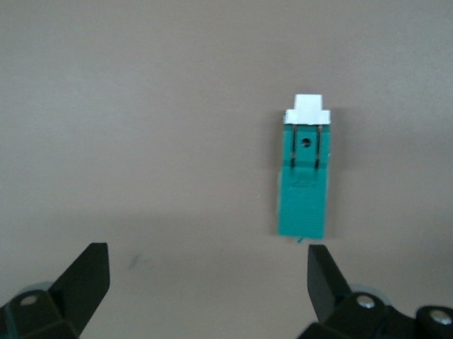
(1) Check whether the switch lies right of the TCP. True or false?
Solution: true
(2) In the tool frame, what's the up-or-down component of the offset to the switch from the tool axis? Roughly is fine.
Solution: up by 11 millimetres
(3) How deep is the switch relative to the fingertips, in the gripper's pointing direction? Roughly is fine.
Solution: 155 millimetres
